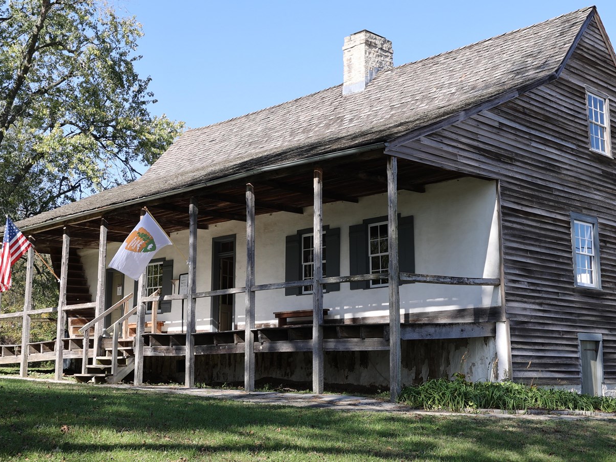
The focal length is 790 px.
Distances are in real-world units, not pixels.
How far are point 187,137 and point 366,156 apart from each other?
13729 millimetres

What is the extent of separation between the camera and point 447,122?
1254 cm

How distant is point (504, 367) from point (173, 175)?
414 inches

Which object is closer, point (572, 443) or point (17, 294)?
point (572, 443)

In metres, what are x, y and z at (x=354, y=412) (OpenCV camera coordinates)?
(0.58, 2.24, 9.76)

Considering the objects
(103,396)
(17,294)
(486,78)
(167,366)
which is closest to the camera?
(103,396)

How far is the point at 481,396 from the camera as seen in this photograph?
36.4 feet

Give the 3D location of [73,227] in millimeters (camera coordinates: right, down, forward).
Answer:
(-5373, -88, 18294)

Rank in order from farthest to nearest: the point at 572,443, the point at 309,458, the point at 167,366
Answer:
the point at 167,366
the point at 572,443
the point at 309,458

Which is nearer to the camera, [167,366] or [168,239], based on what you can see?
[168,239]

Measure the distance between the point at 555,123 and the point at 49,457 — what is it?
38.3 ft

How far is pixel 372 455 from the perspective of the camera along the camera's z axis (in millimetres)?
7296

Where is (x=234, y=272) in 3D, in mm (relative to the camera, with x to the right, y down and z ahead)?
(-1690, 962, 18227)

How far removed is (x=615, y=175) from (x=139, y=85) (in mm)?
19626

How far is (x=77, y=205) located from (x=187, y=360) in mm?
6979

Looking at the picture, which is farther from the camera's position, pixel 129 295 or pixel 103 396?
pixel 129 295

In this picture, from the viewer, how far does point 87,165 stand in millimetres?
27914

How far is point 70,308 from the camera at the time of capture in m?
17.2

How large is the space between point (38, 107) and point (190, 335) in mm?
16048

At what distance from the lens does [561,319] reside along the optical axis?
1437 centimetres

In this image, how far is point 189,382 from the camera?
46.3 feet

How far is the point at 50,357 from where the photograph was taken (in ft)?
58.3

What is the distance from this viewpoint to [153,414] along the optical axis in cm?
892
